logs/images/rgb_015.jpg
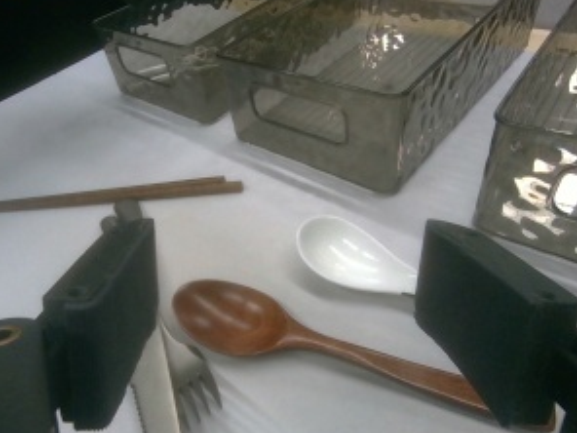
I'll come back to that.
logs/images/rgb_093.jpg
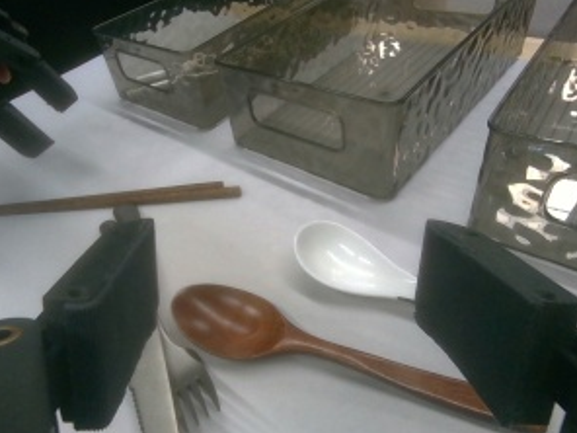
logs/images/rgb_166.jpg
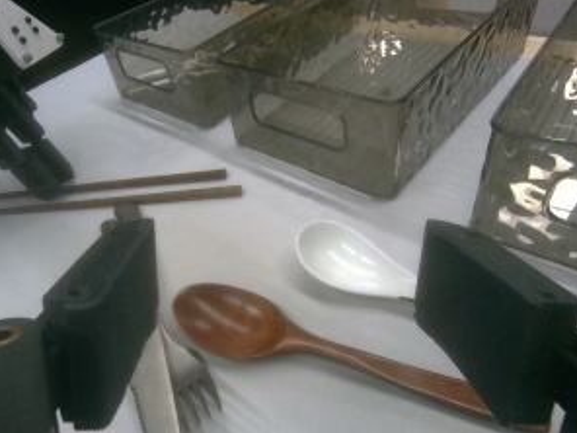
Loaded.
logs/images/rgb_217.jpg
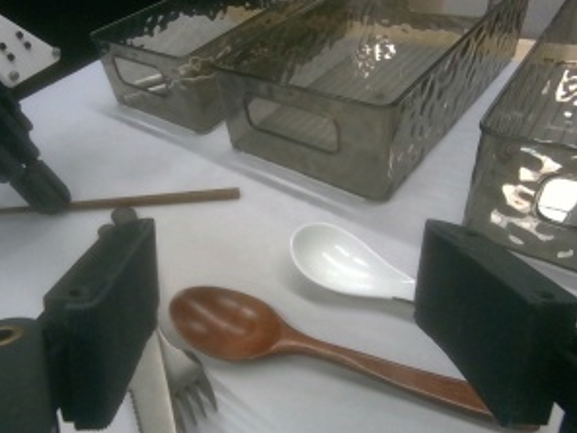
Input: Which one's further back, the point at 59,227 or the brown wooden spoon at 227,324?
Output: The point at 59,227
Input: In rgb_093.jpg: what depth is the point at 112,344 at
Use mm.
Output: 69mm
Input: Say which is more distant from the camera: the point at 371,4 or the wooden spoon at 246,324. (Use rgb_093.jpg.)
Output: The point at 371,4
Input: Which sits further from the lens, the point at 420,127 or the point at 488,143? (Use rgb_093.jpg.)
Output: The point at 420,127
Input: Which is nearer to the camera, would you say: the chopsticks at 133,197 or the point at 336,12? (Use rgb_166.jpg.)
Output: The chopsticks at 133,197
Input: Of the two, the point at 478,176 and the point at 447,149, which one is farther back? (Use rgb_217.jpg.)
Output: The point at 447,149
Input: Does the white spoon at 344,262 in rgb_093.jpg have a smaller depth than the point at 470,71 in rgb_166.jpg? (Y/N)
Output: Y
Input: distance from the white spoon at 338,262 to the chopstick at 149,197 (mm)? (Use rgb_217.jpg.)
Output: 166mm
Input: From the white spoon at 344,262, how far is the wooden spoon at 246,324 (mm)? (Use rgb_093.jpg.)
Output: 69mm
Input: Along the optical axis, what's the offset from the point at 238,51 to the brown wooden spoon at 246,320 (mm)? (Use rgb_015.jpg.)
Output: -117mm
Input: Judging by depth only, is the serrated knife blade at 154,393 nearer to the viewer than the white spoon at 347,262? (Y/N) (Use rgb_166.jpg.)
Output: Y
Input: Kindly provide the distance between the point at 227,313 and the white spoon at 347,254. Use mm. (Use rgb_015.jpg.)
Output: 77mm
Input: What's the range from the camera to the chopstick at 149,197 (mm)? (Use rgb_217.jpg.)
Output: 331mm
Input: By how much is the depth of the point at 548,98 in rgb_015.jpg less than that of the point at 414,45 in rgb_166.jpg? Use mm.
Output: 111mm
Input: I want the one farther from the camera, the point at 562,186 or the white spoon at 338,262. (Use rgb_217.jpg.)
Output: The white spoon at 338,262
